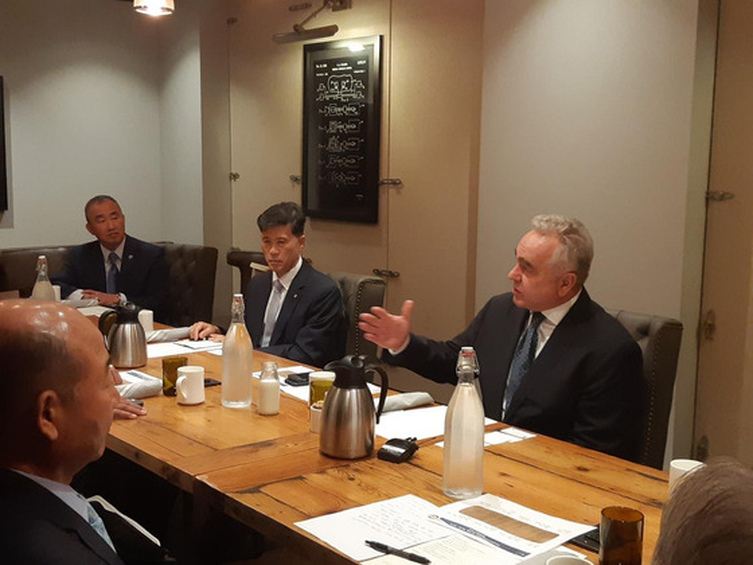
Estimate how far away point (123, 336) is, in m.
2.809
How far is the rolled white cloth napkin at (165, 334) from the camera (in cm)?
333.2
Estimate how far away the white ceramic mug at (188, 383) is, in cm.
239.3
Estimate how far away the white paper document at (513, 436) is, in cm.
215.4
